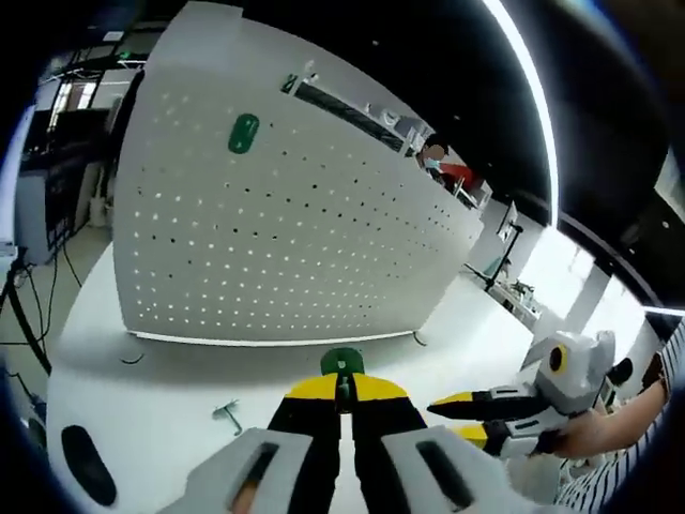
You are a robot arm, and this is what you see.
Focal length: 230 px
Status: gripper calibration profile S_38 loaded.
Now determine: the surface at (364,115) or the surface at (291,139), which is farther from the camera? The surface at (364,115).
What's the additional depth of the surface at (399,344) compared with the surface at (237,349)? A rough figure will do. 0.22 m.
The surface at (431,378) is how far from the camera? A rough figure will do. 0.47 m.
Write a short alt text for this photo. Two yellow-tipped grippers work over a white table in front of a white pegboard.
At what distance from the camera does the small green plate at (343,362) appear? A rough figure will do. 0.12 m.
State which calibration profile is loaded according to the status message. Profile S_38
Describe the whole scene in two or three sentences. A gripper with yellow-tipped fingers is at a green piece above a white tabletop, in front of a large white perforated board with a green rounded piece on it. A second gripper, held by a person in a striped sleeve, reaches in from the right. Behind them is a room with a dark ceiling, a bright strip light and large bright windows.
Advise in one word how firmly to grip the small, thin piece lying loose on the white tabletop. Gently
